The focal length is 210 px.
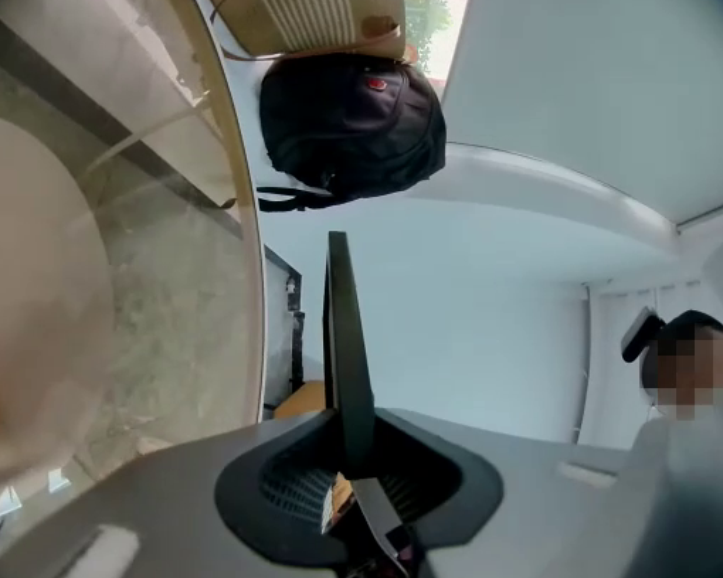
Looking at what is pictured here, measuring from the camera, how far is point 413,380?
4.306 feet

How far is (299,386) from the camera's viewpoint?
1.363 meters

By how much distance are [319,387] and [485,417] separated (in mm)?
1185

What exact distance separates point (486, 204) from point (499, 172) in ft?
0.468

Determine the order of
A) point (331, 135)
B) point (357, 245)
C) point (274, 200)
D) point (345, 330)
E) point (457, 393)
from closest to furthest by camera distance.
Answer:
1. point (345, 330)
2. point (331, 135)
3. point (274, 200)
4. point (357, 245)
5. point (457, 393)

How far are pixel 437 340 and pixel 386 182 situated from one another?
1.204m

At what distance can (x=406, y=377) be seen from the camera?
4.322ft

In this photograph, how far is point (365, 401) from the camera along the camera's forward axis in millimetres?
90

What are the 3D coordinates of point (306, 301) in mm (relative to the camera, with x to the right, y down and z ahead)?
(-370, 79, 1424)

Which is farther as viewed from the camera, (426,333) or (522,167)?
(426,333)

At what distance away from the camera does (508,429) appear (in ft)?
3.970

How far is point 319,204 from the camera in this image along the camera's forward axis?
1.500 ft

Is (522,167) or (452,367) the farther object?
(452,367)

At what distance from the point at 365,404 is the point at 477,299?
1499 mm

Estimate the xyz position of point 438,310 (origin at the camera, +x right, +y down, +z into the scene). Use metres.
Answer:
(0.508, 0.140, 1.354)

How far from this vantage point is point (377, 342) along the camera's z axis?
1353mm

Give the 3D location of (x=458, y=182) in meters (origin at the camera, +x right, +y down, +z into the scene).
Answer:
(0.284, -0.320, 0.574)

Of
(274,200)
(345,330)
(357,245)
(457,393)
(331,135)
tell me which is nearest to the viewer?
(345,330)

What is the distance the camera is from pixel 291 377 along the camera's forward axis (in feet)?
4.486

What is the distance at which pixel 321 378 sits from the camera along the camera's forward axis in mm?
1379

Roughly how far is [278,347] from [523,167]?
147.4 cm

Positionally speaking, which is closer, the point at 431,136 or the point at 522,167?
the point at 431,136

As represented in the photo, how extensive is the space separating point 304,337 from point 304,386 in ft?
1.072
